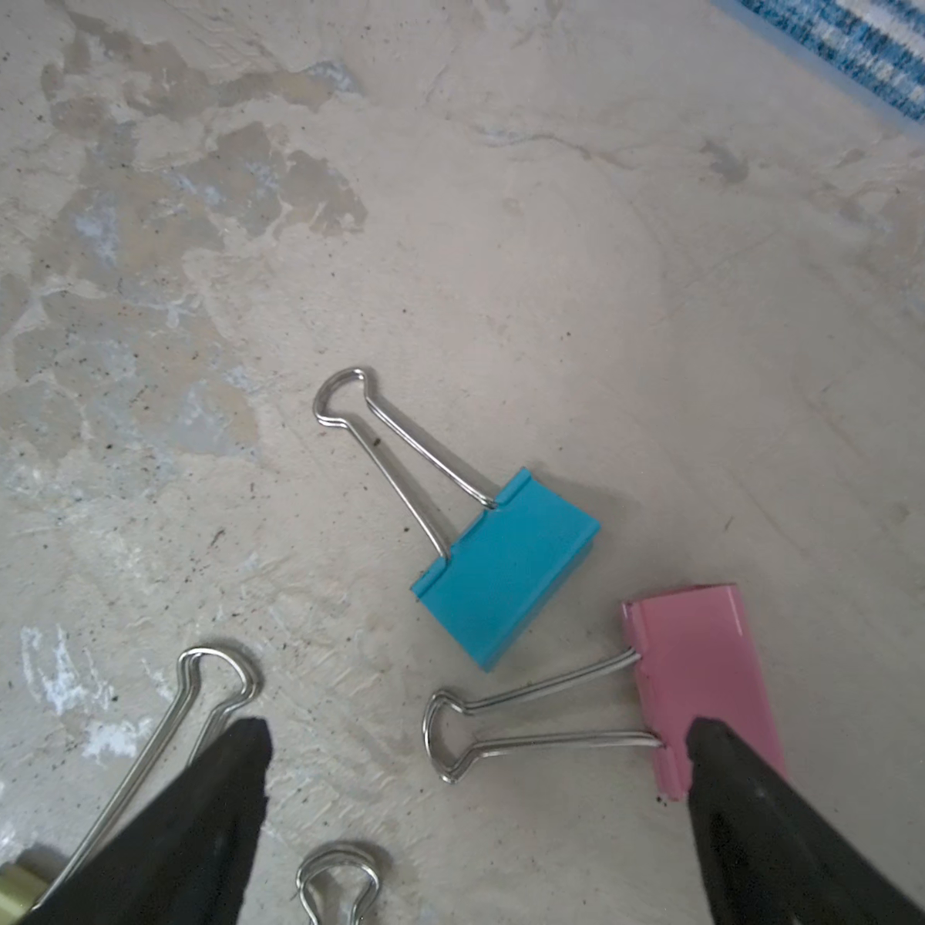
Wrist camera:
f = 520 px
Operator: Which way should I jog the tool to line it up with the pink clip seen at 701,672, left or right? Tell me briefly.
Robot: Right, judging by the image.
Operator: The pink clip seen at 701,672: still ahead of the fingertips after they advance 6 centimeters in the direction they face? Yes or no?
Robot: no
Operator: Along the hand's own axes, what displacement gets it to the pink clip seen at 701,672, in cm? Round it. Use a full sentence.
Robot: You'd move 6 centimeters to the right, 3 centimeters down and 5 centimeters forward.
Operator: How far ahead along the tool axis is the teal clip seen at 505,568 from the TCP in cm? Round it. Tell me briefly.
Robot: Estimated 6 centimeters.
